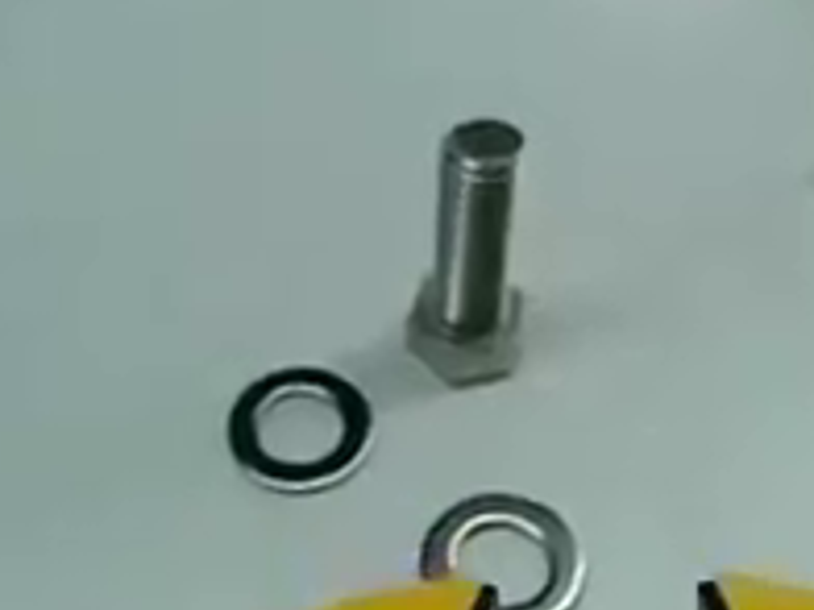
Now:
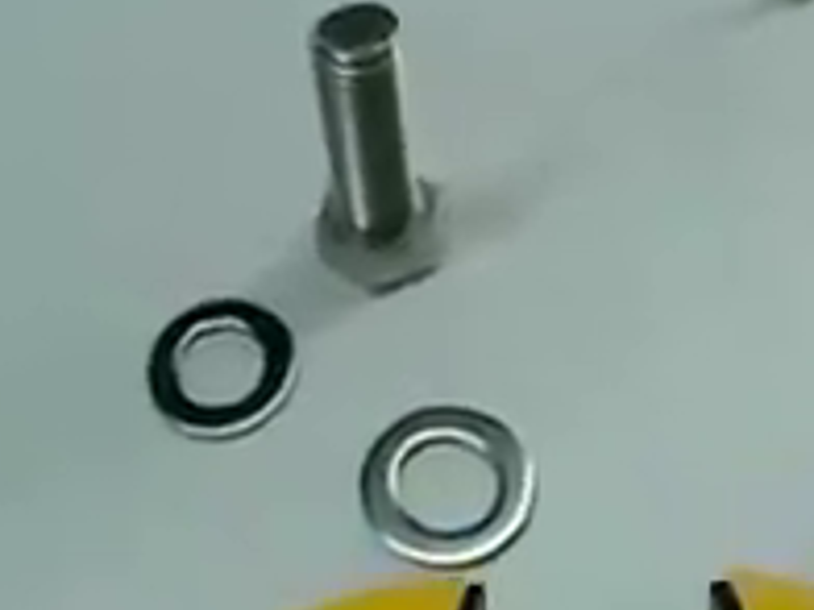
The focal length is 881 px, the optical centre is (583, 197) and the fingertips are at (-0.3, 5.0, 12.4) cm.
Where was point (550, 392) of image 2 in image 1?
[609, 492]
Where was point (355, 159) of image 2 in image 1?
[459, 259]
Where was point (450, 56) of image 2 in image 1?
[558, 179]
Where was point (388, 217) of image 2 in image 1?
[477, 317]
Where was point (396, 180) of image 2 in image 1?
[492, 285]
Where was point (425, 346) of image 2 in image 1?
[497, 439]
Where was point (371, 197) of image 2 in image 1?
[466, 296]
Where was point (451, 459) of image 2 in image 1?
[509, 542]
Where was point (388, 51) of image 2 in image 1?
[510, 166]
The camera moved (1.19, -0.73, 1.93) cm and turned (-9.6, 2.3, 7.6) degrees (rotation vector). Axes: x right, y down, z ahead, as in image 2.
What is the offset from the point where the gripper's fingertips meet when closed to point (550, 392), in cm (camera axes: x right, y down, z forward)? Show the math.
Match in image 1: (609, 492)
Lens distortion: too large to triangulate
Depth by eye ≈ 19.5 cm
Right of the camera = (x − centre x) × depth / focal length = (550 − 583) × 19.5 / 881 = -0.7 cm
Down from the camera = (y − centre y) × depth / focal length = (392 − 197) × 19.5 / 881 = 4.3 cm
Offset = (right, down, depth) − fingertips = (-0.7, 4.3, 19.5) − (-0.3, 5.0, 12.4) = (-0.4, -0.7, 7.1) cm
Between the fingers? no
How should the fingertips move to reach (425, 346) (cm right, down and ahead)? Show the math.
Match in image 1: (497, 439)
Lens distortion: small
Corrected for the turn = (497, 439) rotated by (9.6, -2.3, -7.6) degrees = (487, 298)
Disparity in x = 487 − 425 = 62 px
Pixels from centre = 487 − 583 = -96 px
Depth = (focal length × move right − pixels from centre × move ahead) / disparity = (881 × 1.19 − (-96) × 1.93) / 62 = (1048.39 − (-185.28)) / 62 = 1233.67 / 62 = 19.9 cm
Right of the camera = (x − centre x) × depth / focal length = (425 − 583) × 19.9 / 881 = -3.6 cm
Down from the camera = (y − centre y) × depth / focal length = (346 − 197) × 19.9 / 881 = 3.4 cm
Offset = (right, down, depth) − fingertips = (-3.6, 3.4, 19.9) − (-0.3, 5.0, 12.4) = (-3.3, -1.6, 7.5) cm
Between the fingers? no
